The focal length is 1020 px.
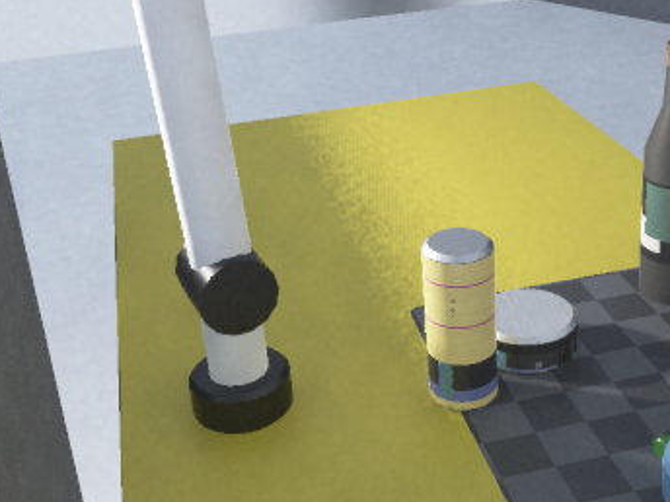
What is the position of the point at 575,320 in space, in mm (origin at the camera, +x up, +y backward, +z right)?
(-56, -820, 195)

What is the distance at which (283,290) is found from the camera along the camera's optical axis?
3.199ft

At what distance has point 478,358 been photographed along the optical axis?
75.6cm

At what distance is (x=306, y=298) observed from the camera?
0.958 meters

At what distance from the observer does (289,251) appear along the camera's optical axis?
1.046m

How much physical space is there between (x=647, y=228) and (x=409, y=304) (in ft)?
0.730

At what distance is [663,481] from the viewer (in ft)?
2.216

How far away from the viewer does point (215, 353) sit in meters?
0.771

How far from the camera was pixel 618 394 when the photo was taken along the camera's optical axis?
0.781m

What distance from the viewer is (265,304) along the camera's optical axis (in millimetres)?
748

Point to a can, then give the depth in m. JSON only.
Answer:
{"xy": [534, 331], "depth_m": 0.805}

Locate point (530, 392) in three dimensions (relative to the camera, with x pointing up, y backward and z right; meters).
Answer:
(-0.110, -0.794, 0.153)

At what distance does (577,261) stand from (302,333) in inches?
10.94
